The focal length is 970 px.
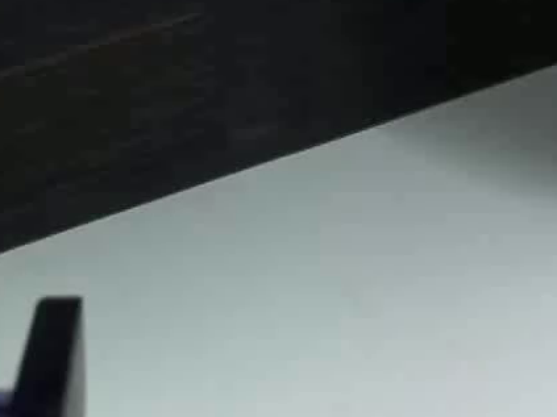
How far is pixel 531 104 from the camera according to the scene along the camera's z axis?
1.347m

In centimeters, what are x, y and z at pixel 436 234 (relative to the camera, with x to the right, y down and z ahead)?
(16.9, 2.9, 108.6)

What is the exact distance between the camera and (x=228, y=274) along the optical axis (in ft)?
3.603

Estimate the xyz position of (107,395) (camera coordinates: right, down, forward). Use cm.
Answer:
(-16.8, 18.3, 92.9)

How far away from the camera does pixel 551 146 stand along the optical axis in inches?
48.11

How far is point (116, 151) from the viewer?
135.2 cm

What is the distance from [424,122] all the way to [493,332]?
0.516m

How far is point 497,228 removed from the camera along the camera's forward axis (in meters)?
1.072

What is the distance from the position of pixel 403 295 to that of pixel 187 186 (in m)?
0.509

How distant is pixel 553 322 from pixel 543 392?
99 mm

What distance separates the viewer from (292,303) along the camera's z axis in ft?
3.323

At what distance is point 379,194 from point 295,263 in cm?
17.2

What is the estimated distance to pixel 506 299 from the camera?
3.124 feet

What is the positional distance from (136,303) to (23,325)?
0.448ft

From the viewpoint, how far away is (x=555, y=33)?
1551 millimetres

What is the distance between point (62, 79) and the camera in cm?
129.5

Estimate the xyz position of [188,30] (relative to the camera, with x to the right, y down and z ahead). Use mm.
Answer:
(-126, -247, 1341)

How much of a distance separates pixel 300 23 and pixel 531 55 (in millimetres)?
385
